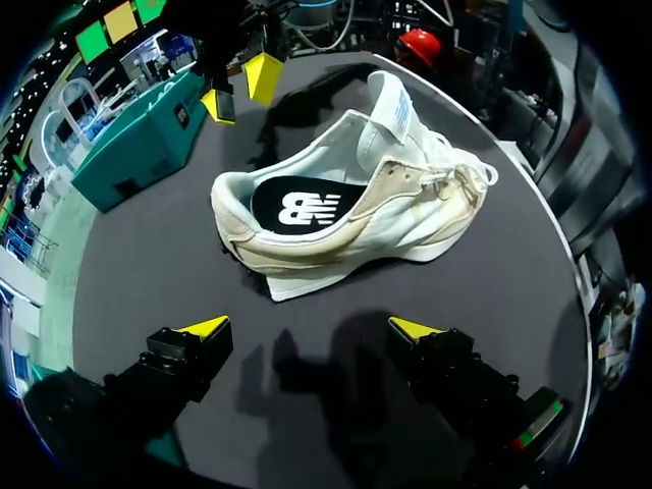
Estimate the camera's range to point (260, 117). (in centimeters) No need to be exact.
38 cm from the camera.
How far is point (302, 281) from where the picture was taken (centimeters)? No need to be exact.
About 19 cm from the camera.
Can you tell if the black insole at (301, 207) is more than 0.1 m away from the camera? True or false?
true
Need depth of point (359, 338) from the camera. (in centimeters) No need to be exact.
Depth: 18 cm.
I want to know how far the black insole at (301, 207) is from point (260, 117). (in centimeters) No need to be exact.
About 33 cm apart.
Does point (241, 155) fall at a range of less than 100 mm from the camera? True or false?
false
